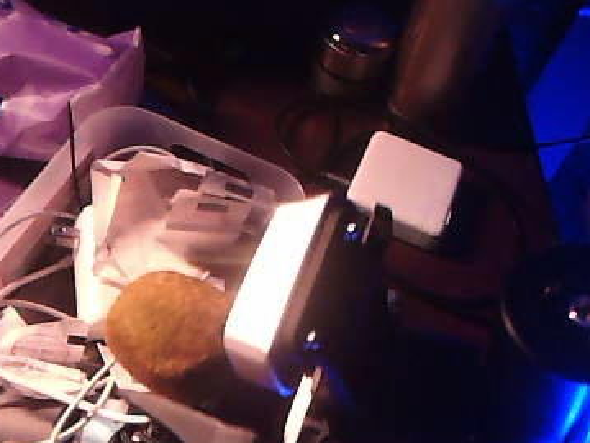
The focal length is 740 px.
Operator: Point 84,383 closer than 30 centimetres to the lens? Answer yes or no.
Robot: No
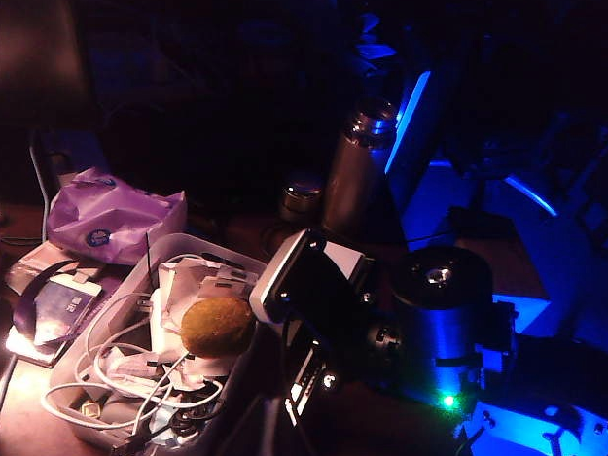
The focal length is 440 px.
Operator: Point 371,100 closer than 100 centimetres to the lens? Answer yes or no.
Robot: Yes
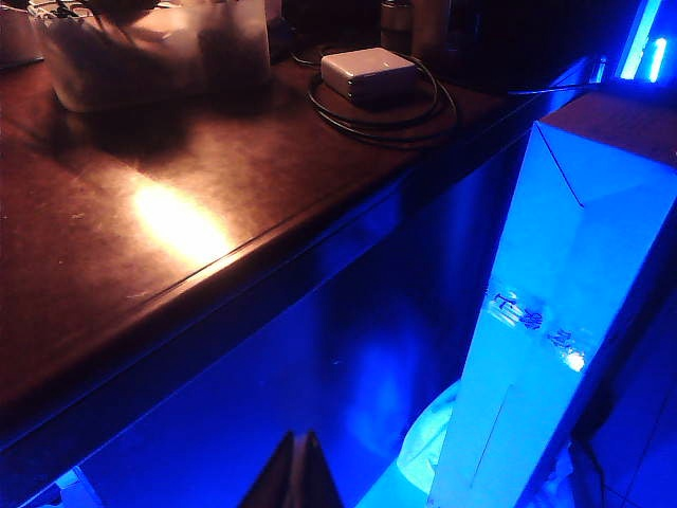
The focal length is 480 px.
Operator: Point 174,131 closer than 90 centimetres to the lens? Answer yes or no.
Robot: Yes
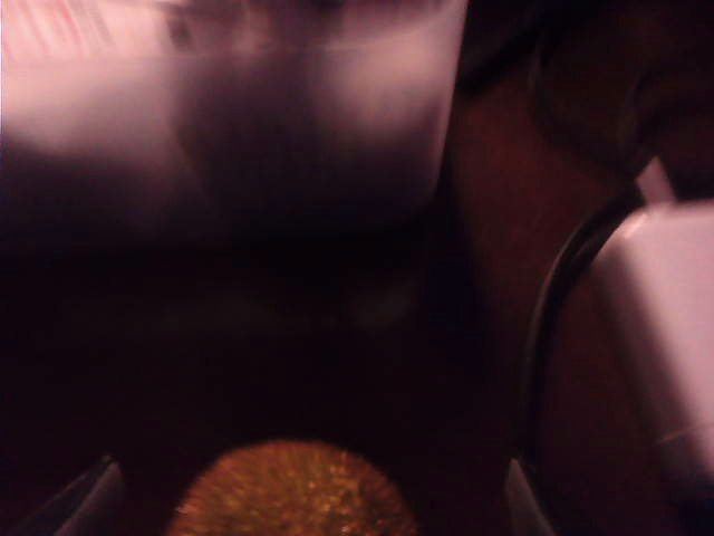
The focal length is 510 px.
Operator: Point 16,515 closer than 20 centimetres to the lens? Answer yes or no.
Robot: Yes
